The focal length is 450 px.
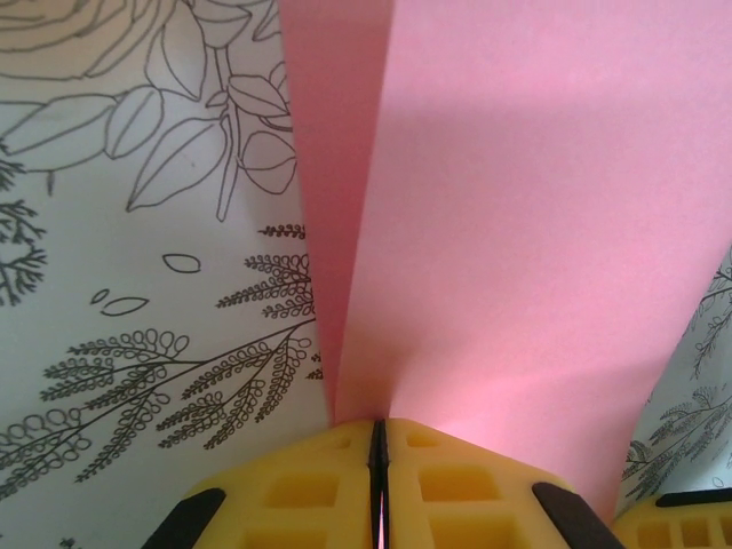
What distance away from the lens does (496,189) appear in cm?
8.4

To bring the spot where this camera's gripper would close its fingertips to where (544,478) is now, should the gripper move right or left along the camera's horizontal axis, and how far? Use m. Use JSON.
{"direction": "right", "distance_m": 0.024}

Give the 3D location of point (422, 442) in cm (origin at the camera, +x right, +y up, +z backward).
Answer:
(0.9, -3.0, -7.9)

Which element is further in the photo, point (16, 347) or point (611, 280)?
point (611, 280)

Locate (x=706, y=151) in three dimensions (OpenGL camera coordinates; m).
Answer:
(0.079, 0.029, -0.104)

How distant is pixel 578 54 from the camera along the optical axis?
0.081 metres

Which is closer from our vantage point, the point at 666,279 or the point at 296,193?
the point at 296,193

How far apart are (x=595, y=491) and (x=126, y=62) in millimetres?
162

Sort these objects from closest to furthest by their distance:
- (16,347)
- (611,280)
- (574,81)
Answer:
(16,347) < (574,81) < (611,280)

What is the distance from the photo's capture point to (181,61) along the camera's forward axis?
0.201ft

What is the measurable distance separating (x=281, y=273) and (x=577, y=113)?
0.064 m

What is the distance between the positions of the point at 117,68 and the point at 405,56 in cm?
4.2

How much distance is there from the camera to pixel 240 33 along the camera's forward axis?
0.064 metres

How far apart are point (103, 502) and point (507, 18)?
0.104m

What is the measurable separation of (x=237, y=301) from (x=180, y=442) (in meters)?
0.026

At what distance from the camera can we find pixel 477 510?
0.057m

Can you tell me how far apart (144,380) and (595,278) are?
0.096 meters

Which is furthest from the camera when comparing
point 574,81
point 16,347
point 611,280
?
point 611,280

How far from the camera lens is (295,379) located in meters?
0.082

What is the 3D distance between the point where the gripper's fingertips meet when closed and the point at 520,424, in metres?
0.040

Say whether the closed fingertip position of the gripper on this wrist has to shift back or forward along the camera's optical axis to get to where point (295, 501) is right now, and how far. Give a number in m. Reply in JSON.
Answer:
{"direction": "back", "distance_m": 0.023}

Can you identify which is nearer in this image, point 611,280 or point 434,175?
point 434,175

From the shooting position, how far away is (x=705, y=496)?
14.2 cm

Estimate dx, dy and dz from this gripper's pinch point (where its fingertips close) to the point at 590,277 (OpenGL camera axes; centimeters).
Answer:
(5.0, 3.4, -1.0)

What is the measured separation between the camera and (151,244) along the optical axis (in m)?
0.065

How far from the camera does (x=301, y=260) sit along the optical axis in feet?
0.252

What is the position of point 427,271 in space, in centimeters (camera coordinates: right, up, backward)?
(1.1, 0.1, -8.4)
